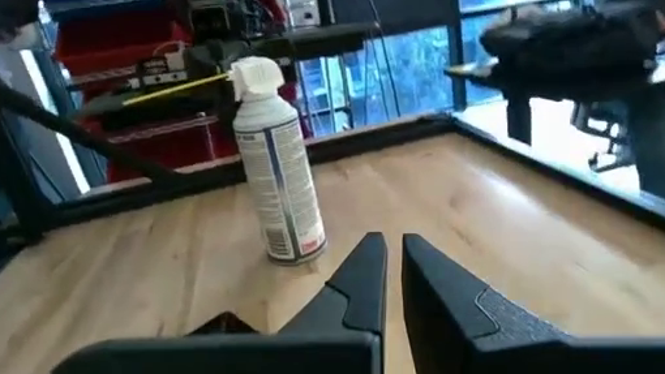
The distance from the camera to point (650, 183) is 1.56 metres.
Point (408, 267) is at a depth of 0.09 metres.
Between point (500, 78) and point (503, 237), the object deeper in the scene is point (500, 78).
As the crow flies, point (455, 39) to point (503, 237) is 3.27 metres.
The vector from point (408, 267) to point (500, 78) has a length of 1.34 metres.
